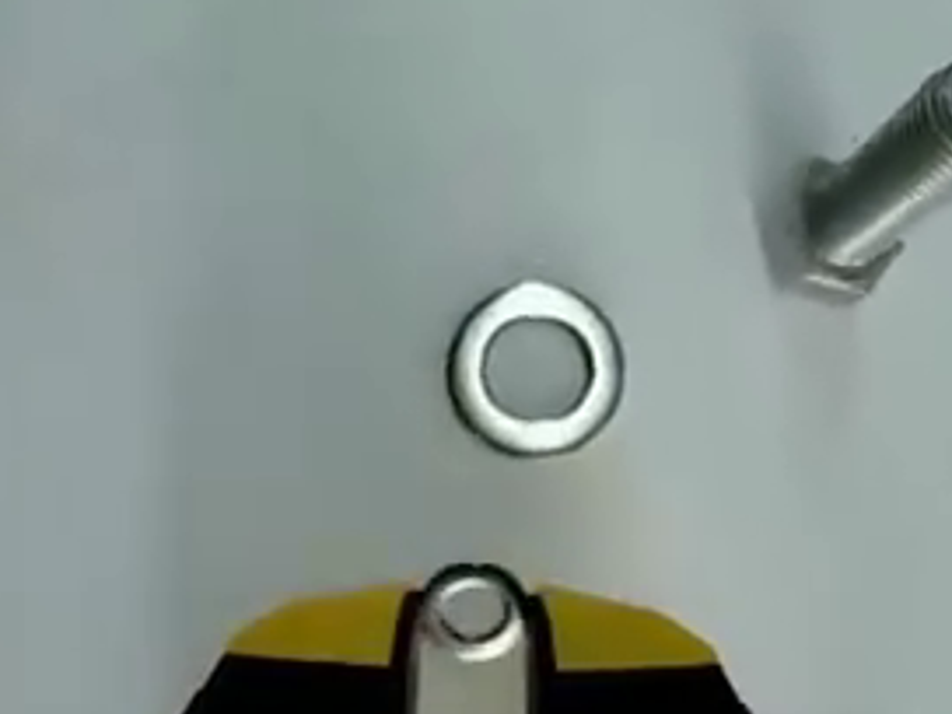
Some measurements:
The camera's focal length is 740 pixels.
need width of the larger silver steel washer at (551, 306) approx. 0.033 m
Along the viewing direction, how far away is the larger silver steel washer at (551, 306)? approx. 0.148 m
